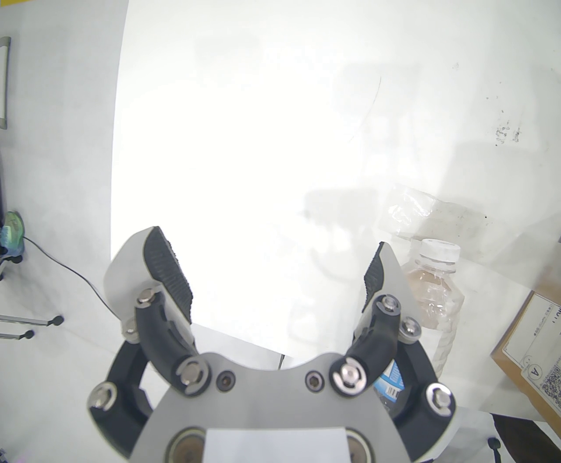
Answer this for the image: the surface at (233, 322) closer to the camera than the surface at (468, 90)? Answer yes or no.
no
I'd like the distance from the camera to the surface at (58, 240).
The surface at (58, 240) has a depth from the camera of 44.0 inches.
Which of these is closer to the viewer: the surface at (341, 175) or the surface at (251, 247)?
Between the surface at (341, 175) and the surface at (251, 247), the one more in the foreground is the surface at (341, 175).
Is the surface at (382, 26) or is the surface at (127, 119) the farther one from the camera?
Measured from the camera, the farther of the surface at (382, 26) and the surface at (127, 119) is the surface at (127, 119).
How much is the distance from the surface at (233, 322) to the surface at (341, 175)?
The Euclidean distance from the surface at (233, 322) to the surface at (341, 175) measures 8.9 inches.
